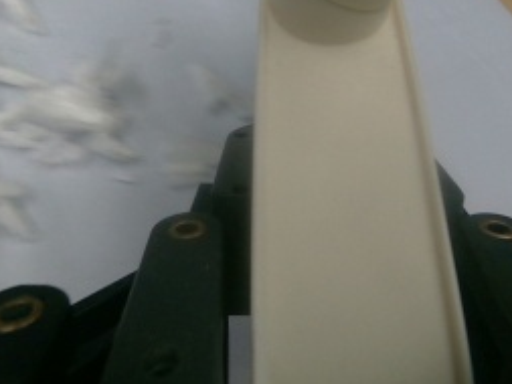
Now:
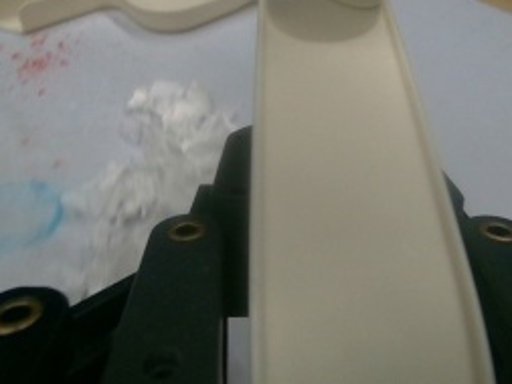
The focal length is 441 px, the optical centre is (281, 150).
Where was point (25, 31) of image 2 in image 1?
out of view
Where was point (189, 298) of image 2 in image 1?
on the gripper
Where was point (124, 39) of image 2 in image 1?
out of view
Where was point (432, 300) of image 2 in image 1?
moved
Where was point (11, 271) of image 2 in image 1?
out of view
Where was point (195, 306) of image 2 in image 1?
on the gripper
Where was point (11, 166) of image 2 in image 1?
out of view
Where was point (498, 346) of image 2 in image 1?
on the gripper
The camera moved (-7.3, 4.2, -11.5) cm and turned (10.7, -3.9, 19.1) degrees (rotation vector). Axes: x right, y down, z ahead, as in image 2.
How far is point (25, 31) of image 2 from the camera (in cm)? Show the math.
In image 1: out of view, so can't triangulate
Depth ≈ 31.9 cm
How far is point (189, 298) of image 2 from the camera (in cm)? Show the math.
In image 1: it moves with the camera, so can't triangulate
Depth ≈ 6.1 cm
